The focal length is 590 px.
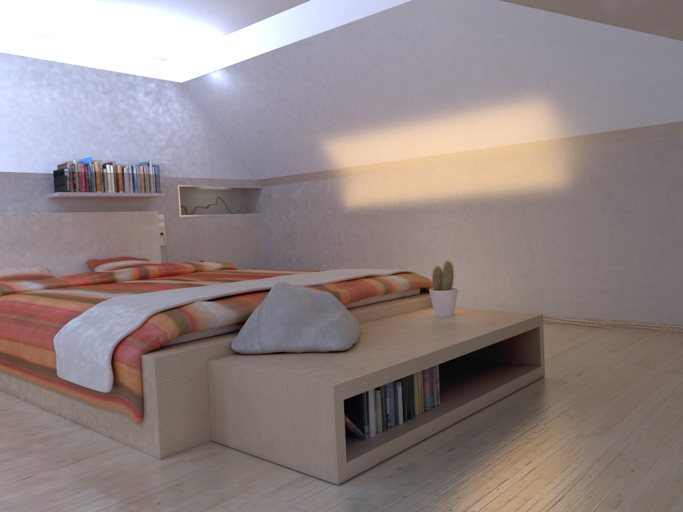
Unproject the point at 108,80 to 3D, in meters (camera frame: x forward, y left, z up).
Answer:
(5.06, 1.99, 1.50)

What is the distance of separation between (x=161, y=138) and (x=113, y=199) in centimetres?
75

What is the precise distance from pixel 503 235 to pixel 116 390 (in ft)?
10.4

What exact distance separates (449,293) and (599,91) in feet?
5.85

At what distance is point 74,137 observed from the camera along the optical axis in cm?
485

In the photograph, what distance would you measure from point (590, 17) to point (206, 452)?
3.07 meters

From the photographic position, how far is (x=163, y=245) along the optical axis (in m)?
5.43

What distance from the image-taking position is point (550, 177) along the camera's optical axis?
13.8 ft

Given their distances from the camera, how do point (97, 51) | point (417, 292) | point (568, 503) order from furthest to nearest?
point (97, 51) → point (417, 292) → point (568, 503)

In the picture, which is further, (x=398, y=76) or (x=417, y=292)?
(x=398, y=76)

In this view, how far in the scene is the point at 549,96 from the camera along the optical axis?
12.7 ft

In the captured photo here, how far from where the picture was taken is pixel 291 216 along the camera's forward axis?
19.8ft

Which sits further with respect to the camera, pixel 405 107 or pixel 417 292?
pixel 405 107

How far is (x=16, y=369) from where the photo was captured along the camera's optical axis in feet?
9.31

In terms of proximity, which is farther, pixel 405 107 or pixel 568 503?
pixel 405 107

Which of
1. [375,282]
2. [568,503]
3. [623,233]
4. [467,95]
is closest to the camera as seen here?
[568,503]

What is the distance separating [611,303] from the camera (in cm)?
399

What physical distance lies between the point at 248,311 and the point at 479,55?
248 cm

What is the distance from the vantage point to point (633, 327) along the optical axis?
3885 mm

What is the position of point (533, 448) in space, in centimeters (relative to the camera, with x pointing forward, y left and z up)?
(200, -65, -65)

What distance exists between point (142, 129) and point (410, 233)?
256 cm

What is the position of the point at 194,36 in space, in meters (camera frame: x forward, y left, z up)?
(4.82, 1.20, 1.79)

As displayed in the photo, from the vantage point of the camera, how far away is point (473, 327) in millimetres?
2603
